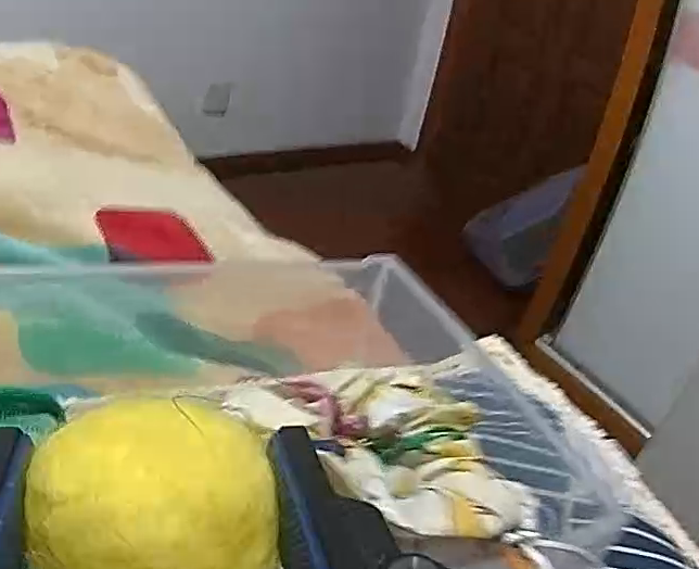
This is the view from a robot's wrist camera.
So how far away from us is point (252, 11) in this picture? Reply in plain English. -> Looking through the camera, point (252, 11) is about 1.73 m away.
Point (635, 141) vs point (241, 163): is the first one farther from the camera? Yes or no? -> No
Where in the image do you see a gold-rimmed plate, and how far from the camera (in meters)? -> I'd need a view that shows the gold-rimmed plate, and this one doesn't.
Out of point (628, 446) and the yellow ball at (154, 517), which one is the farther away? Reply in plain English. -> Ranking point (628, 446) and the yellow ball at (154, 517) by depth, the farther comes out as point (628, 446).
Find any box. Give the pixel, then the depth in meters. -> (512, 435), 0.23 m
